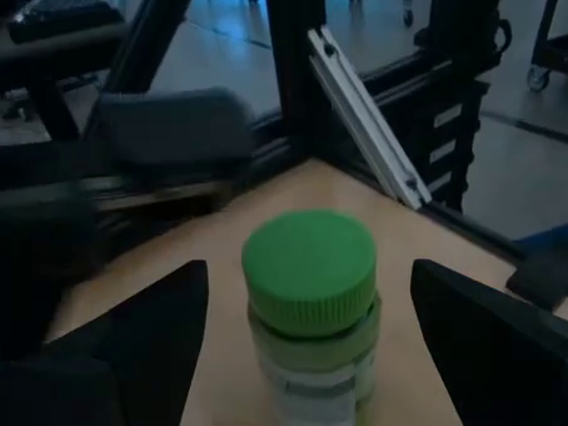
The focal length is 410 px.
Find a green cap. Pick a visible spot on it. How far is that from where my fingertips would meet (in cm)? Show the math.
Where the fingertips would meet: at (312, 280), depth ≈ 11.0 cm
Green cap: at (309, 261), depth ≈ 12.3 cm
Forward = object depth − fingertip depth = 12.3 − 11.0 = 1.3 cm
Right of the fingertips ≈ 0.0 cm
Down from the fingertips ≈ -0.3 cm
Straight-line distance = √(forward² + right² + down²) = √(1.3² + 0.0² + (-0.3)²) = 1.3 cm
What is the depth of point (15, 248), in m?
0.086
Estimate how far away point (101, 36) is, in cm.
56.6
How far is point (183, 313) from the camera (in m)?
0.085
